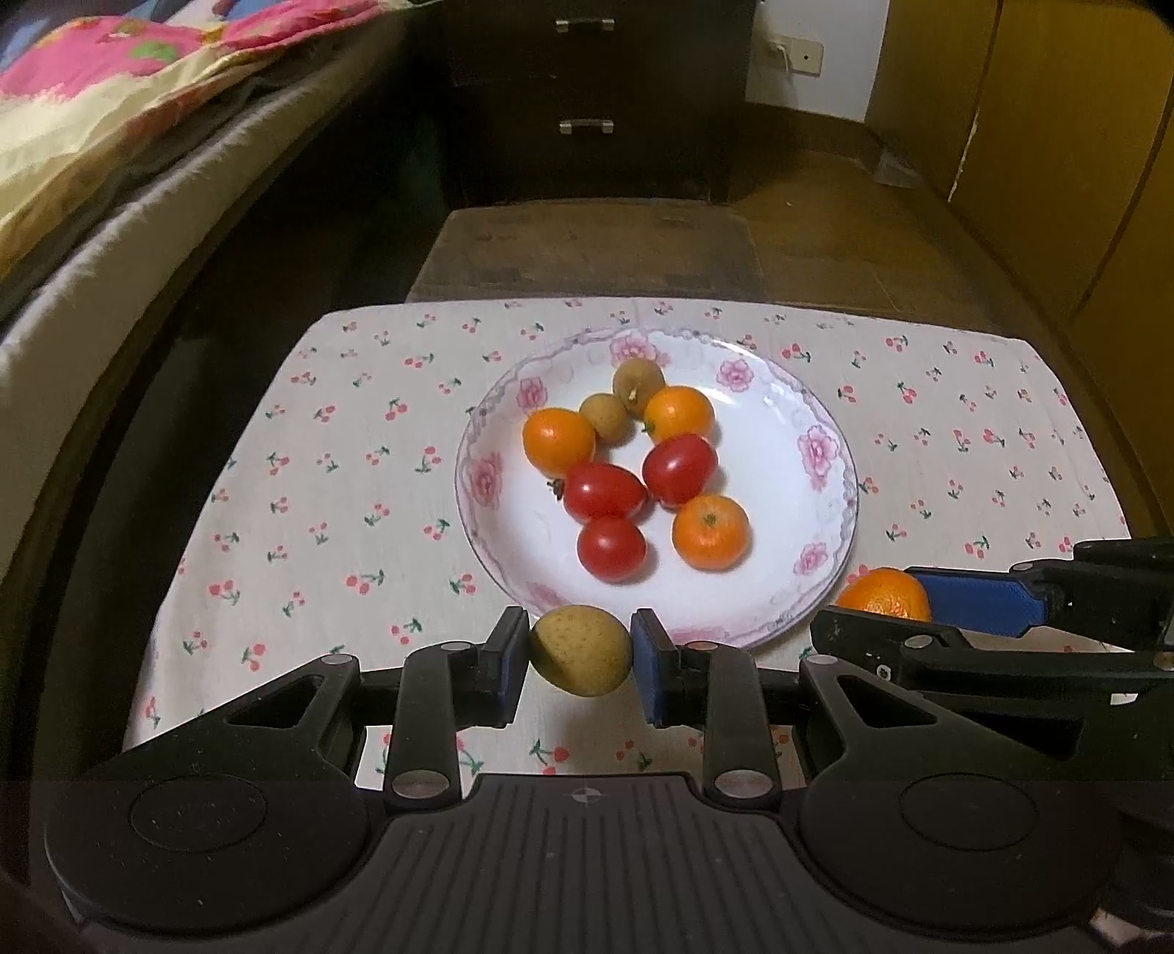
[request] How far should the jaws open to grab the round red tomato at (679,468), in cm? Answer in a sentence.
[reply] The round red tomato at (679,468) measures 3.5 cm across.
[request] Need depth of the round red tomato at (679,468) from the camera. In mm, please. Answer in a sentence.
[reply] Relative to the camera, the round red tomato at (679,468) sits at a depth of 243 mm.
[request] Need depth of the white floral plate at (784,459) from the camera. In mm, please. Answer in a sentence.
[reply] The white floral plate at (784,459) has a depth from the camera of 271 mm.
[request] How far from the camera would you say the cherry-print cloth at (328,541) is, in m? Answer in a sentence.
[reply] The camera sees the cherry-print cloth at (328,541) at a depth of 0.258 m.
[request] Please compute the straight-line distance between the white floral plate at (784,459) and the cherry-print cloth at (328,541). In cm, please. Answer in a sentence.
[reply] In the real scene, the white floral plate at (784,459) and the cherry-print cloth at (328,541) are separated by 23.8 cm, point to point.
